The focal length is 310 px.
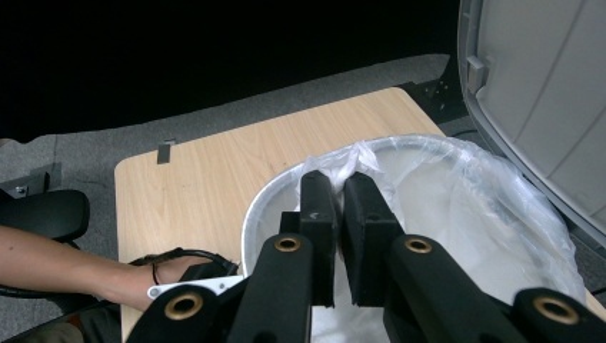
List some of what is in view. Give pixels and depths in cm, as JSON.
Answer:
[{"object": "thin plastic bin liner", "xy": [459, 215], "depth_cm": 26.4}]

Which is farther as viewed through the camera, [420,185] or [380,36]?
[380,36]

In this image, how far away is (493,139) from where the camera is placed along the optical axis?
9.32 inches

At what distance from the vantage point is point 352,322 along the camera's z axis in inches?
4.15

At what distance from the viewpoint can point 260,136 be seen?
1.945 ft

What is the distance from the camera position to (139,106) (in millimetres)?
1242

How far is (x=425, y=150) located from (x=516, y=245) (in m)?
0.098

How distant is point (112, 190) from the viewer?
1292mm

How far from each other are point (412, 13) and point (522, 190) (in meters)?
1.481

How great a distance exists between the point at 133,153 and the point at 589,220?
5.050 ft

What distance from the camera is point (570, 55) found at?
0.155 metres

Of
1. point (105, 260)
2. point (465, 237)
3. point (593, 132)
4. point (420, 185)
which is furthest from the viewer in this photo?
point (105, 260)

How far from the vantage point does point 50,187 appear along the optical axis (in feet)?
4.234

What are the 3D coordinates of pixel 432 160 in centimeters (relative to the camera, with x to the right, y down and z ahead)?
(11.3, -1.0, 26.8)

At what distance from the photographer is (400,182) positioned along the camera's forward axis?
28.2 cm

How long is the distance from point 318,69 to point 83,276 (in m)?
1.328

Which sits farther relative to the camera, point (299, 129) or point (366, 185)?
point (299, 129)

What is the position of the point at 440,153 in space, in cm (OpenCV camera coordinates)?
(11.8, -1.6, 26.3)
